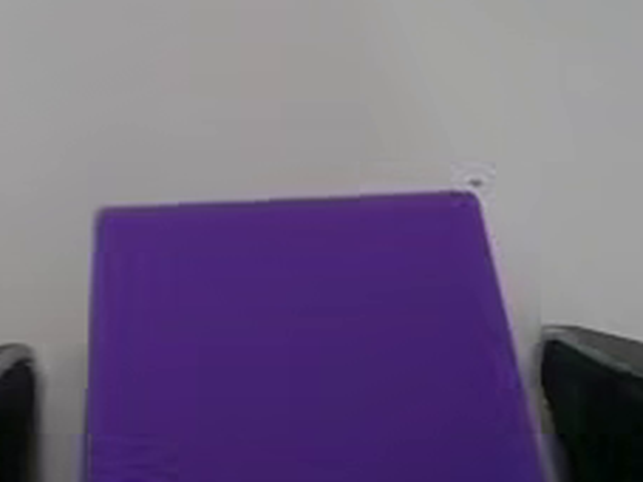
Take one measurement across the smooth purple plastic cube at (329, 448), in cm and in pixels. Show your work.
True size ~ 3.1 cm
Edge pixels: (83, 460), (538, 439)
Size in the image = sqrt((538 - 83)**2 + (460 - 439)**2) = 455 px
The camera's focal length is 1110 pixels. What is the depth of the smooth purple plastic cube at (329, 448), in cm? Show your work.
Distance from the camera = focal length * true size / size in the image = 1110 * 3.1 / 455 = 7.6 cm
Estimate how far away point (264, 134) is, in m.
0.14
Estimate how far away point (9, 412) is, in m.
0.10
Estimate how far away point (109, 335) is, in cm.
8.4
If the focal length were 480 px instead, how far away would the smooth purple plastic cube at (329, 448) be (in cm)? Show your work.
Distance from the camera = focal length * true size / size in the image = 480 * 3.1 / 455 = 3.3 cm
